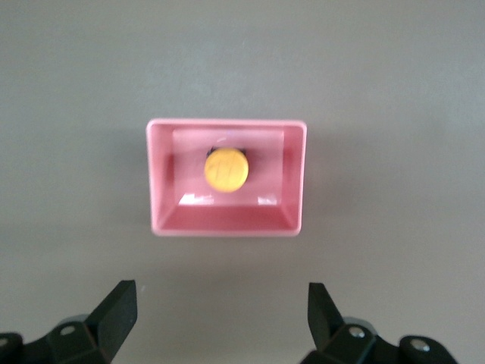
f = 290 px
Is the yellow button's width under 8.7cm? (Y/N)
Answer: Y
Tell me how far into the scene the pink bin sits, measured from the camera. Reply in plain English.
Answer: From where the picture was taken, the pink bin is about 34.9cm away.
